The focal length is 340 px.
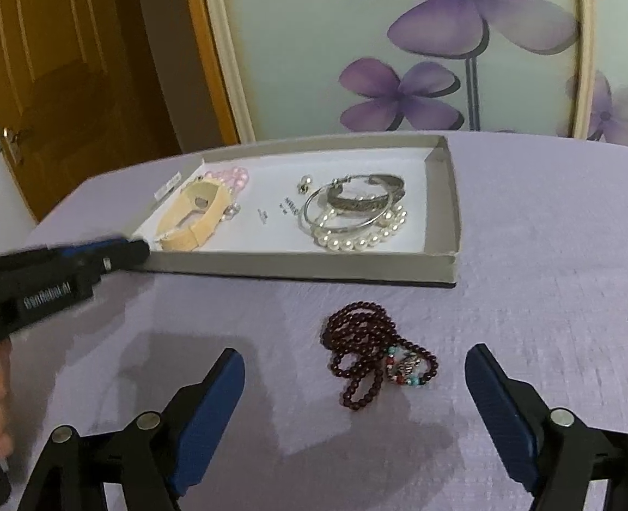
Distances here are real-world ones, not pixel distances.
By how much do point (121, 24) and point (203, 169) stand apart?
165.5 cm

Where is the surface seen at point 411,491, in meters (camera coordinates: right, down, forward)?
(0.037, 0.099, 0.111)

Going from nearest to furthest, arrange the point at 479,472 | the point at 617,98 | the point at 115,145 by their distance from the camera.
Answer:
the point at 479,472, the point at 617,98, the point at 115,145

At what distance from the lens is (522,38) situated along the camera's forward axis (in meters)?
0.493

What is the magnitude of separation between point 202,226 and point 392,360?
0.634 feet

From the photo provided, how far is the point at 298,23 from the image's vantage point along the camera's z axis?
609 millimetres

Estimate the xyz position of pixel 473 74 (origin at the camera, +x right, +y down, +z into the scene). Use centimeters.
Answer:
(33.0, -39.3, 58.7)

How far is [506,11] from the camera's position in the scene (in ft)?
1.533

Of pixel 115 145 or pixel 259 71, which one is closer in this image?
pixel 259 71

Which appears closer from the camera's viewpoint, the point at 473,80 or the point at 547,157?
the point at 547,157

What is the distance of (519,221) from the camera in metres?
0.226

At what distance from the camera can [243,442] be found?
144 mm

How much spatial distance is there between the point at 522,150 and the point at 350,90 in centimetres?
48.0

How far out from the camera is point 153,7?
57.31 inches

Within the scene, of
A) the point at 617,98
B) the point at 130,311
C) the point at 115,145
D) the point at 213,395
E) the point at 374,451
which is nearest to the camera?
the point at 213,395

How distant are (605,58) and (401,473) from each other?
0.894 meters

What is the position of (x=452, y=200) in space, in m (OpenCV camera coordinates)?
(0.105, -0.043, 0.239)

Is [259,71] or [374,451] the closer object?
[374,451]

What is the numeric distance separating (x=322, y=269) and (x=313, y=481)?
0.410 ft

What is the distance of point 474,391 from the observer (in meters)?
0.094

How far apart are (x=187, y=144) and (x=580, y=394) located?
7.559ft

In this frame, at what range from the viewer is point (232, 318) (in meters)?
0.211

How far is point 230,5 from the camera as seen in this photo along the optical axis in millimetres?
602
